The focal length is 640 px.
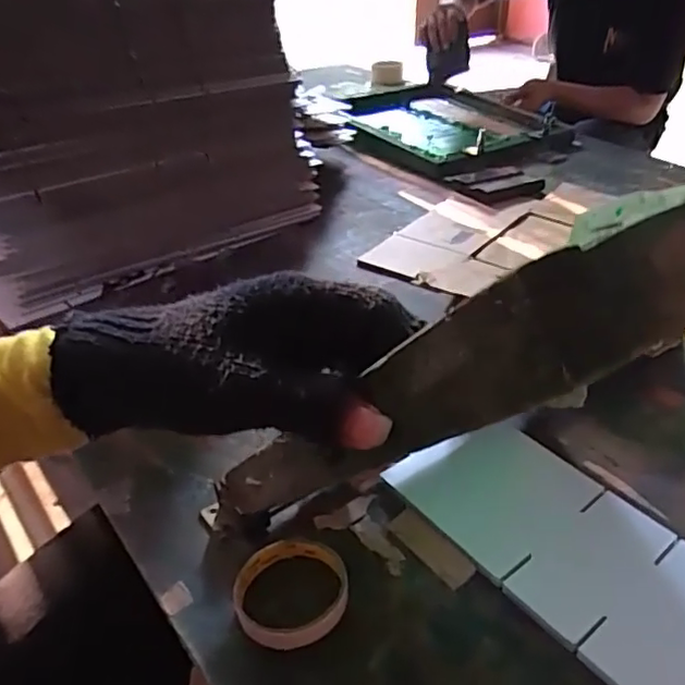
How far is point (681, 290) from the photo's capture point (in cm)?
20.4

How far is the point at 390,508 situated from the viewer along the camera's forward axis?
56.6cm

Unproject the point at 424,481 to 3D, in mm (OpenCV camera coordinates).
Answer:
(75, 125, 569)

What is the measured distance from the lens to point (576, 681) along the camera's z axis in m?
0.420

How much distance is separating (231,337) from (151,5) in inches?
26.91

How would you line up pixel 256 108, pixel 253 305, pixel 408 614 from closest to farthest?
pixel 253 305, pixel 408 614, pixel 256 108

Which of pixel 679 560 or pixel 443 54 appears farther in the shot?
pixel 443 54

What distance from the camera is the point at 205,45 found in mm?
872

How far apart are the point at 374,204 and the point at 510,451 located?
651 millimetres

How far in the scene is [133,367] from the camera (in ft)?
0.955

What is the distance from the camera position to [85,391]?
302 millimetres

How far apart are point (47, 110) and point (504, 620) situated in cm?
73.0

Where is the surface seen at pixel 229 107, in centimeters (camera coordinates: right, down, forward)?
(-15.1, -32.6, 92.8)

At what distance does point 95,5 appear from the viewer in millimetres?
781

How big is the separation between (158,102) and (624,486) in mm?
718

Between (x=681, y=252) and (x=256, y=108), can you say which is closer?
(x=681, y=252)

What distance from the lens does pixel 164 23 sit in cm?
83.3

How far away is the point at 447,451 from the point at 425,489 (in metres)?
0.049

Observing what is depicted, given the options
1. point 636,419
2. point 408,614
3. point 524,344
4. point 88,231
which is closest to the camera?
point 524,344

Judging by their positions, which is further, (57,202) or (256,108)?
(256,108)

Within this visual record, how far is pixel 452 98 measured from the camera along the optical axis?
62.79 inches

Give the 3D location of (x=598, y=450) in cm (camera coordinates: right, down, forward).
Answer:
(25.3, 10.7, 60.5)

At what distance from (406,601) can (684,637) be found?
0.202 metres
